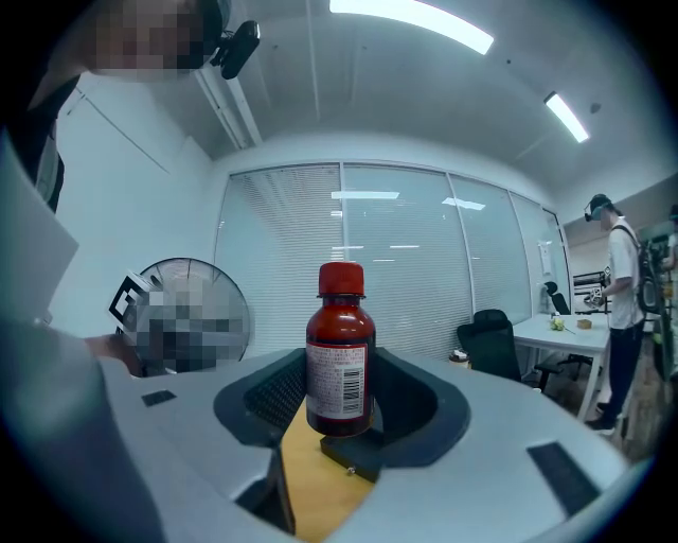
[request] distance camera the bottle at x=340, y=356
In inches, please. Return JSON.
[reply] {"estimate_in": 3.2}
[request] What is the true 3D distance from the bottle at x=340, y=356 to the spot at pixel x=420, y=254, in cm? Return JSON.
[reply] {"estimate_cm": 127.9}
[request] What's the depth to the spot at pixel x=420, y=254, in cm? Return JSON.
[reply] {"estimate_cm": 117.9}
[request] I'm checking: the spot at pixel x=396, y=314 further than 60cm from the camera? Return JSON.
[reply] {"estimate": true}
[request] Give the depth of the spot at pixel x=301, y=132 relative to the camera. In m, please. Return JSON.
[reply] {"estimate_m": 1.309}
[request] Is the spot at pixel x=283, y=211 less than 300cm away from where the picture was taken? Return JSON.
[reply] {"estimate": true}
